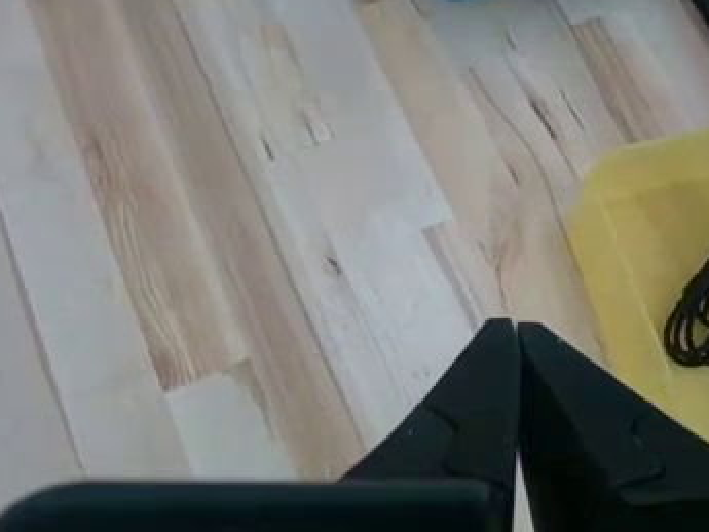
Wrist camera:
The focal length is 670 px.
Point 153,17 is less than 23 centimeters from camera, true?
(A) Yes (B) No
B
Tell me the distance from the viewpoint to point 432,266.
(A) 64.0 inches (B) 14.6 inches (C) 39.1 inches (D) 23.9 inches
B
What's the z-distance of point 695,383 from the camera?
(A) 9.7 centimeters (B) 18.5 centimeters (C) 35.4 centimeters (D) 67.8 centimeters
C
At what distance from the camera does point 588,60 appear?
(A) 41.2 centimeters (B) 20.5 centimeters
A
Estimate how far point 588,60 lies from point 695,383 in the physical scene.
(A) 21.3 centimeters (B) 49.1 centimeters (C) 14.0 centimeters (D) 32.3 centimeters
A
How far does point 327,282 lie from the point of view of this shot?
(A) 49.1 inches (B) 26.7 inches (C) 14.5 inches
C
